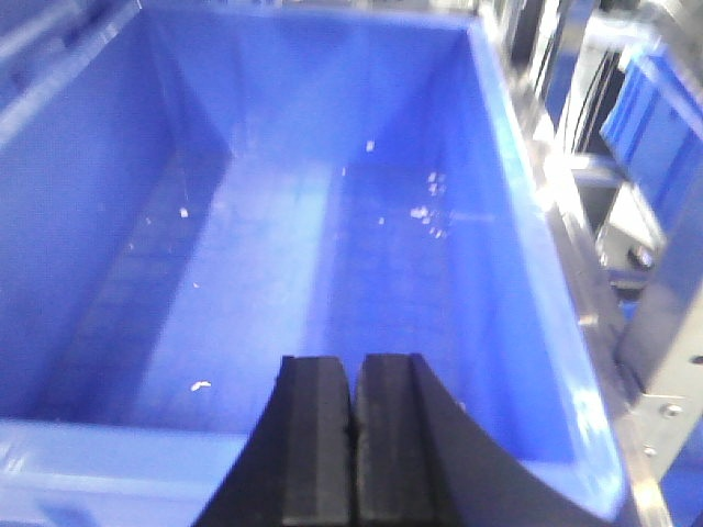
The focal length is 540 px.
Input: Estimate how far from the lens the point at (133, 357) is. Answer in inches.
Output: 17.2 in or so.
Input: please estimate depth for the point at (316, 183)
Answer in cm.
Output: Around 62.0 cm.
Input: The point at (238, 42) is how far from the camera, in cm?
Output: Close to 56.5 cm.
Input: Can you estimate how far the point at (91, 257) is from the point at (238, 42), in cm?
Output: That's roughly 26.6 cm.
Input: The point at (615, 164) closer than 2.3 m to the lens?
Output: yep
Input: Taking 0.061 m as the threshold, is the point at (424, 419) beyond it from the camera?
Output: yep
